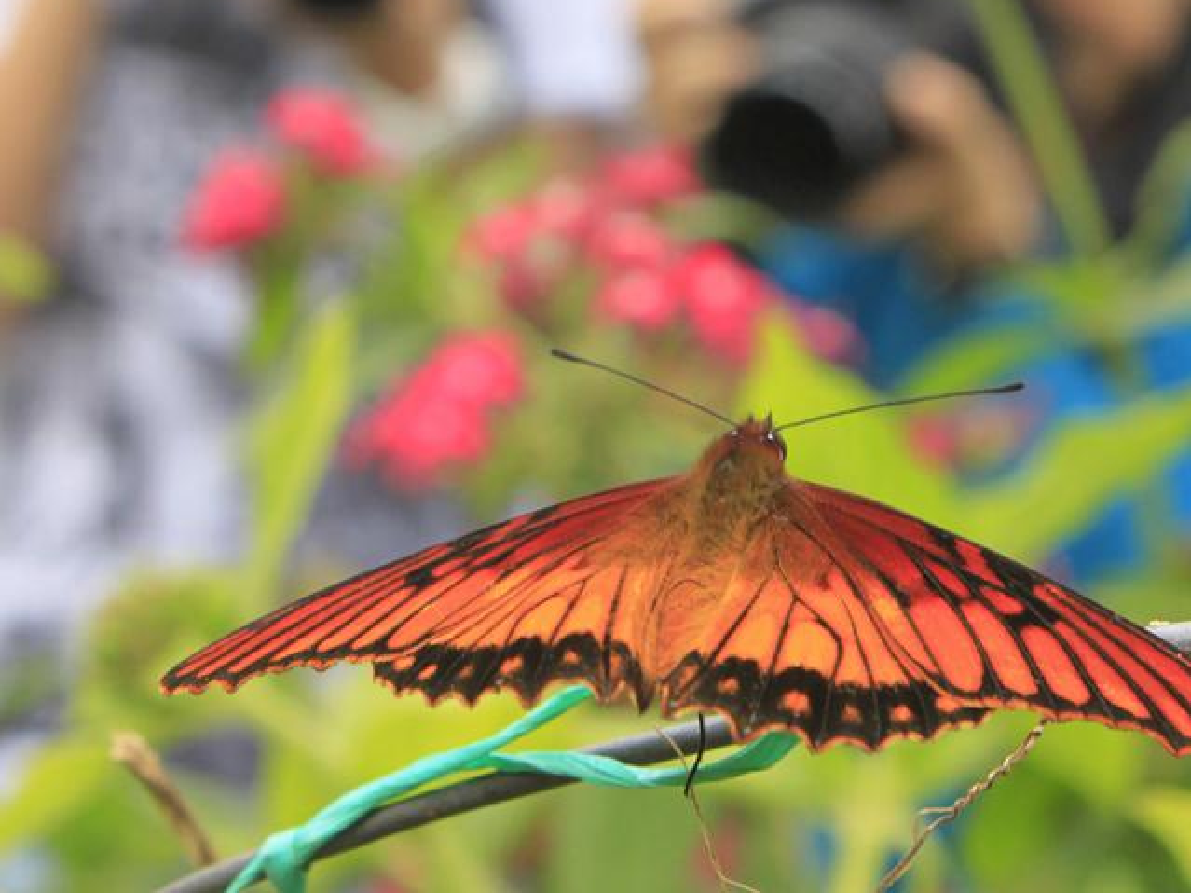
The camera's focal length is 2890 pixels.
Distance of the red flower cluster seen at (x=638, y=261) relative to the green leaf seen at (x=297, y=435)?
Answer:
It's about 13.6 cm.
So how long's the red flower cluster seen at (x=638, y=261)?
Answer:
About 5.1 cm.
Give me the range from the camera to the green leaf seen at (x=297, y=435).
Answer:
The camera is 24.9 cm from the green leaf seen at (x=297, y=435).
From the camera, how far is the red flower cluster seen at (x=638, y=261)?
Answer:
It's roughly 38.1 cm from the lens.
